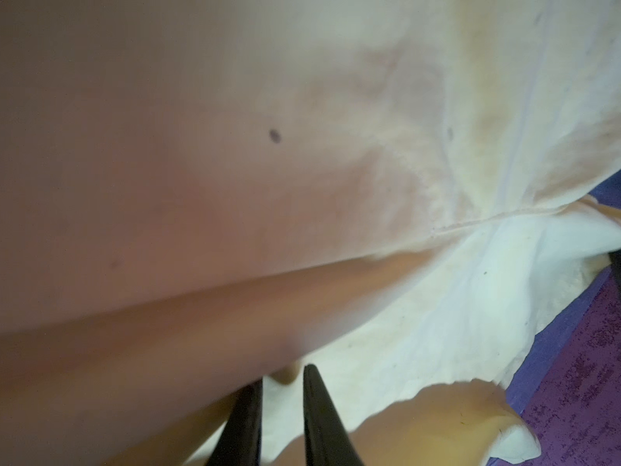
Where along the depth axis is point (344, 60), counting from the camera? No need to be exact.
~0.07 m
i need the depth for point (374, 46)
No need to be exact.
~0.07 m
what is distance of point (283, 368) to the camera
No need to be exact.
~0.10 m
